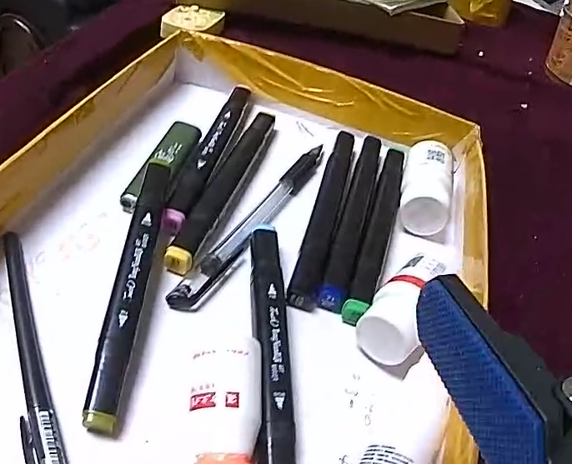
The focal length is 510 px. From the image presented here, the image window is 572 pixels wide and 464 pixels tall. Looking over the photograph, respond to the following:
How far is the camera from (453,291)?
0.351 ft

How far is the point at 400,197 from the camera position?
0.992ft

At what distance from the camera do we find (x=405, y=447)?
174mm

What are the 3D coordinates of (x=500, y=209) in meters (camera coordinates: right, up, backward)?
(0.151, 0.010, -0.338)

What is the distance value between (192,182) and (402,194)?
0.392 ft

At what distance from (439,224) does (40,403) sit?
8.82 inches

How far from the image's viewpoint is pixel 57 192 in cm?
25.9

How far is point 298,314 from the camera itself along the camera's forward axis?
0.795 feet

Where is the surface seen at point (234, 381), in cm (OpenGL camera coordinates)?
(-1.7, -5.7, -18.7)

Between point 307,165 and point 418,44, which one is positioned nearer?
point 307,165

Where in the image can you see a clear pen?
(251, 226)

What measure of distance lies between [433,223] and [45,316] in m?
0.210

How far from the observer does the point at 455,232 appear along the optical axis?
0.990ft

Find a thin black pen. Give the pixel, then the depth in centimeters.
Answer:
(38, 376), 18.4 centimeters

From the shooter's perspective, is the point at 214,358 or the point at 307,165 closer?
the point at 214,358

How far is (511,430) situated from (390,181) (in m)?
0.238

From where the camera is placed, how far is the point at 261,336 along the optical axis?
216 mm

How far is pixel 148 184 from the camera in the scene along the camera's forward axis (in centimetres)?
25.2

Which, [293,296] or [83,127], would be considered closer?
[293,296]
